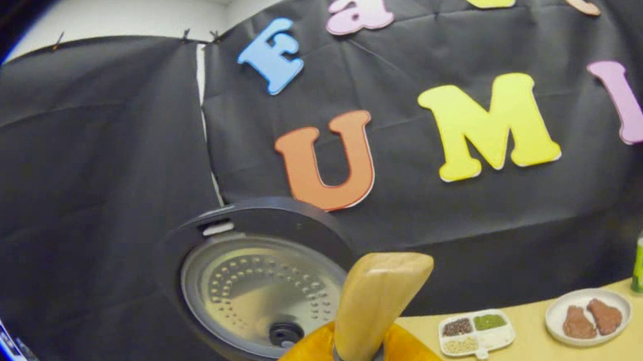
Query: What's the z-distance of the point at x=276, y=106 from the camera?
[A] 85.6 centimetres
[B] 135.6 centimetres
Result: [A]
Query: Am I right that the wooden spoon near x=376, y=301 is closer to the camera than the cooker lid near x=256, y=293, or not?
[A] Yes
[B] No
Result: [A]
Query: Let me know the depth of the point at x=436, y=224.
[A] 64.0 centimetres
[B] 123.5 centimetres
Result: [A]
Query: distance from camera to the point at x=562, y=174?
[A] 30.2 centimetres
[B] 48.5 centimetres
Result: [B]
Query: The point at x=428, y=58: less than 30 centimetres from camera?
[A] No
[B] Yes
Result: [A]
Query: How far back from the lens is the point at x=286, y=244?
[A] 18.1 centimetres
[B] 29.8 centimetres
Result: [A]
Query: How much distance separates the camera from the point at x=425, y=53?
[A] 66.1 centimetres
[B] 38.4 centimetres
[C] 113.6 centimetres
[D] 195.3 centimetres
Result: [A]
